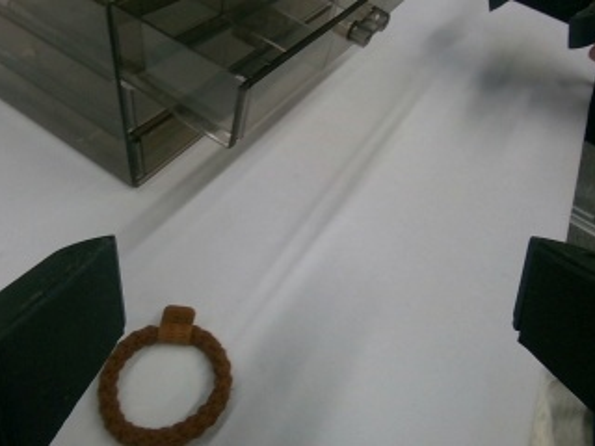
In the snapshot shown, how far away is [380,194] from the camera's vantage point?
269 millimetres

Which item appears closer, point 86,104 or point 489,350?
point 86,104

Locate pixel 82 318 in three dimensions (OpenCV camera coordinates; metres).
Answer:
(-0.039, 0.017, 0.071)

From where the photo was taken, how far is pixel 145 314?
0.619ft

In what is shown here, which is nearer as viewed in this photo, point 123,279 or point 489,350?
point 123,279

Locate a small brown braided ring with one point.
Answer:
(166,385)

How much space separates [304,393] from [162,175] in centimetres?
14.5

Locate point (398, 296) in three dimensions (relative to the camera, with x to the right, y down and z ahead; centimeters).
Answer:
(5.6, 4.1, 22.6)

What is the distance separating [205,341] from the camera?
182mm

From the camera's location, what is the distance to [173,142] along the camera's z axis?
0.766ft

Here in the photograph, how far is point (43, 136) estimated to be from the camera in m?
0.232

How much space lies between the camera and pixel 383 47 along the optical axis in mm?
384

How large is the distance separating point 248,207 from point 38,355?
7.15 inches

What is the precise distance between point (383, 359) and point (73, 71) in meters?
0.202

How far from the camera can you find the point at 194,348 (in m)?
0.185

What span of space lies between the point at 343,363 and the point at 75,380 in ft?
0.482

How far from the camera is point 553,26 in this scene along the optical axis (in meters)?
0.499

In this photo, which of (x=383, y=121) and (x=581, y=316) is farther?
(x=383, y=121)
